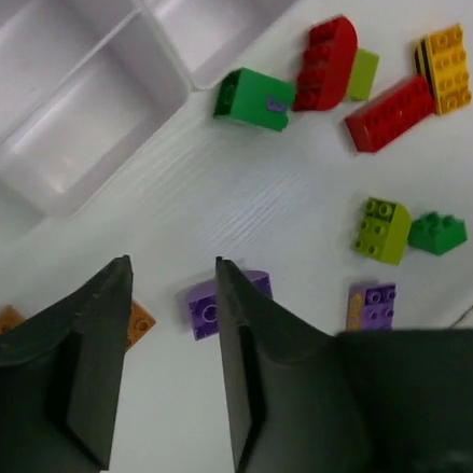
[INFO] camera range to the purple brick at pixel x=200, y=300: 294 mm
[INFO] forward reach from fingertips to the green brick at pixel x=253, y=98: 144 mm
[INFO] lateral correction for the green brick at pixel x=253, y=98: right
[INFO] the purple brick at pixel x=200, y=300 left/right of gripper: right
